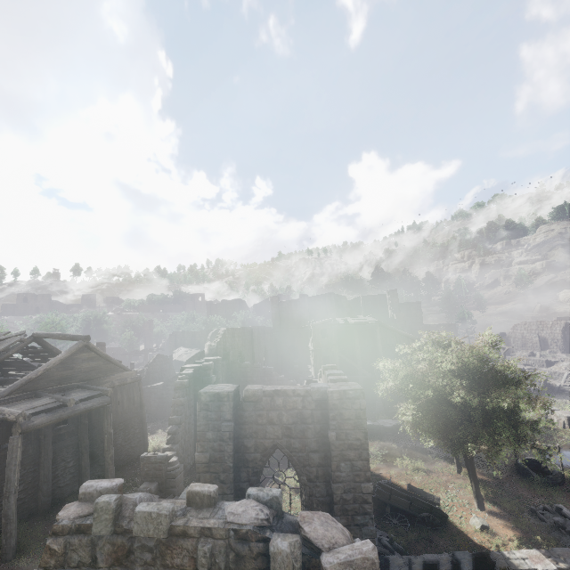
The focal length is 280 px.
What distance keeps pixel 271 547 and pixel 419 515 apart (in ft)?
42.3

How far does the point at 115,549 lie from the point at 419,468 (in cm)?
1900

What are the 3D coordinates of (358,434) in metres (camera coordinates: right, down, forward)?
(2.54, 5.16, 9.86)

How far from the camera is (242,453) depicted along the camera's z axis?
10188 millimetres

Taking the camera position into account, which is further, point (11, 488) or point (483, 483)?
point (483, 483)

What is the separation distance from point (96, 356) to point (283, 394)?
1444 centimetres

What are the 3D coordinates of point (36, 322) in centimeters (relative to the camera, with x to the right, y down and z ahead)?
(-5754, 875, 6588)

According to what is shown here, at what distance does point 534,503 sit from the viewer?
14.2 metres

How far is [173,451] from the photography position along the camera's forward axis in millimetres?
16234

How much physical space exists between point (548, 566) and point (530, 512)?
5540 mm

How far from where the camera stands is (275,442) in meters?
10.2

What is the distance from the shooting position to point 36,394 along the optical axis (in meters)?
14.7

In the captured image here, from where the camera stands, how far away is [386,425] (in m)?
23.1

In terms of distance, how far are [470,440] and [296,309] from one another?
34979 millimetres

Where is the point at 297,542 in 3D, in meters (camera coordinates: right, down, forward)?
(0.17, 3.40, 3.75)

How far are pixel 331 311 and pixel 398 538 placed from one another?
110ft

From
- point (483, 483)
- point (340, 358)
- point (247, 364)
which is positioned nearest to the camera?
point (483, 483)

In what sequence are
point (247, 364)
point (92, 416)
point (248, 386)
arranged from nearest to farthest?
point (248, 386), point (92, 416), point (247, 364)

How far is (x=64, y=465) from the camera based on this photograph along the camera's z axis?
15555 mm

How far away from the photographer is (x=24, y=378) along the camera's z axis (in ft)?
47.5

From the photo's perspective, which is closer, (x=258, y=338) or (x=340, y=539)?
(x=340, y=539)

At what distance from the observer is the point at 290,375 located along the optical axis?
43.2 m

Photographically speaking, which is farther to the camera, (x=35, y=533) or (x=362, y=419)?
(x=35, y=533)
